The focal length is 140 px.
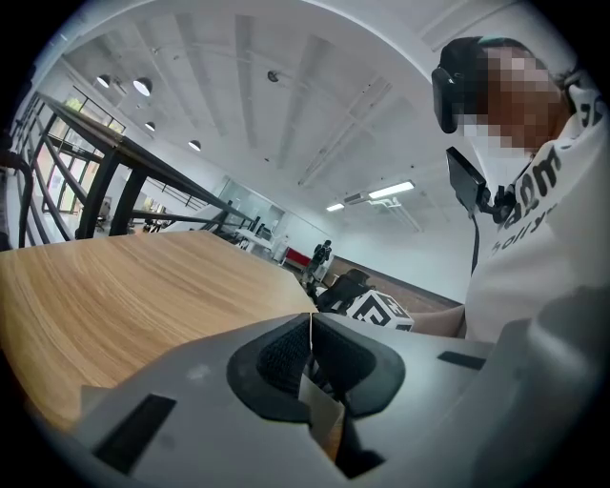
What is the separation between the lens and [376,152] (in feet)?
8.509

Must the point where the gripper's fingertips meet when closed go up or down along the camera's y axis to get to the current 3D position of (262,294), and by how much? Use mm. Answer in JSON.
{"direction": "down", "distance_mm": 148}

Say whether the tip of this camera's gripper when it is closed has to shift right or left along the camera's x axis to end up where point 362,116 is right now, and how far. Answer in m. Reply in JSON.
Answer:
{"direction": "right", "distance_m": 0.891}

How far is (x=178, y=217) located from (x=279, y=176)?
5.723 m

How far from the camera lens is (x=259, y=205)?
237.23 inches

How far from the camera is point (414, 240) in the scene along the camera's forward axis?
3204 millimetres

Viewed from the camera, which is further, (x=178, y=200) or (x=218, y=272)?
(x=178, y=200)

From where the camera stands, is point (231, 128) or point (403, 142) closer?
point (403, 142)

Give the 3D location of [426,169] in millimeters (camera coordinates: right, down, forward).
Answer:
(2204, -1412, 2073)

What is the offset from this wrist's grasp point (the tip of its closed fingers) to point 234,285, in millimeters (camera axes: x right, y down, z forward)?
(-278, 98, 373)

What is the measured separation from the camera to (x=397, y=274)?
10.694 feet

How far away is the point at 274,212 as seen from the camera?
19.933 feet

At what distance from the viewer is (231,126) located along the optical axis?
13.218 feet

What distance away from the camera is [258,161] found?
18.206ft

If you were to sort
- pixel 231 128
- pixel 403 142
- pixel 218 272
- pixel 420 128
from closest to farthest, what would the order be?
1. pixel 218 272
2. pixel 420 128
3. pixel 403 142
4. pixel 231 128

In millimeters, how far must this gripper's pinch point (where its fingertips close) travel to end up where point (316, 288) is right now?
2070

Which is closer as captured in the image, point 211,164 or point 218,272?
point 218,272

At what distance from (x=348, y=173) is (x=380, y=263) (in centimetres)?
276.3

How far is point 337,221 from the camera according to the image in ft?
20.024

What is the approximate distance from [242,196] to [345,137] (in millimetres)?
5061

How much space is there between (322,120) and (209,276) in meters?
3.597

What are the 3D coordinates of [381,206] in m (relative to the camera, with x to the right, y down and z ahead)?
(1.906, -0.996, 3.476)

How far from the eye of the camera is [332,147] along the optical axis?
2.944m

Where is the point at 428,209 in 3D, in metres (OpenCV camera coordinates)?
(2.870, -0.845, 2.829)

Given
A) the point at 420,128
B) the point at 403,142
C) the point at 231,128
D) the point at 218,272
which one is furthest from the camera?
the point at 231,128

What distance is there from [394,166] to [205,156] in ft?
23.369

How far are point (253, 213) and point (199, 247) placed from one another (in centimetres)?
589.8
